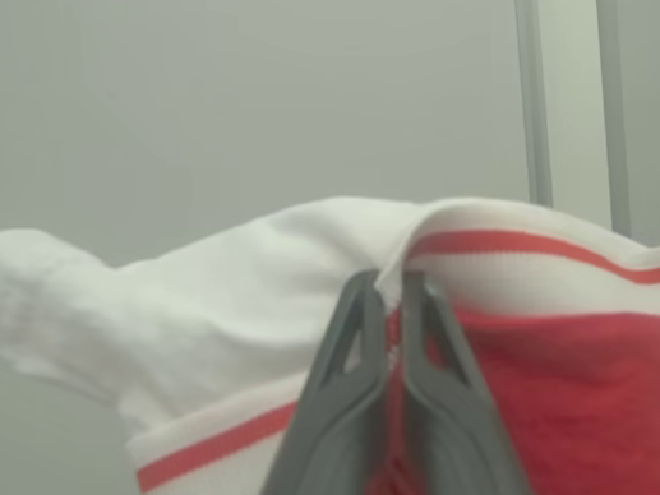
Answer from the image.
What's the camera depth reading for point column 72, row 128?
0.565 m
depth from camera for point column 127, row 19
0.592 m
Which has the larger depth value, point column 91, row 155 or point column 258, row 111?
point column 258, row 111
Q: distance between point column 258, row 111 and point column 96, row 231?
0.212 m
